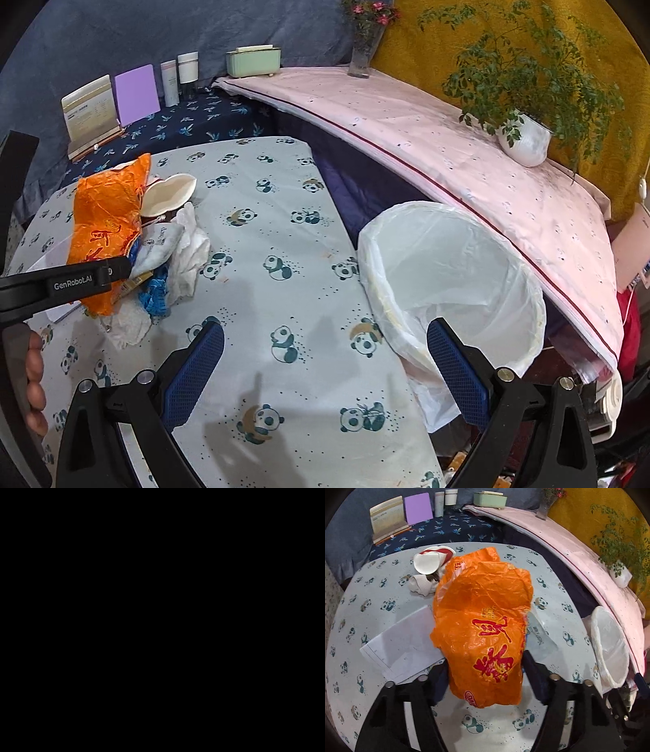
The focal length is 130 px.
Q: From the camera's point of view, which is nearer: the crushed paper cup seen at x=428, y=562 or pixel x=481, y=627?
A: Pixel x=481, y=627.
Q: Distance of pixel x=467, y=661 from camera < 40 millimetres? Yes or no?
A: No.
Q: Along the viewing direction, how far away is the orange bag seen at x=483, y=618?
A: 109 millimetres.
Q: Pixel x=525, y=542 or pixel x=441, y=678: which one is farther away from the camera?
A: Pixel x=525, y=542.
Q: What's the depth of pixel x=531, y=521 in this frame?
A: 534 millimetres.
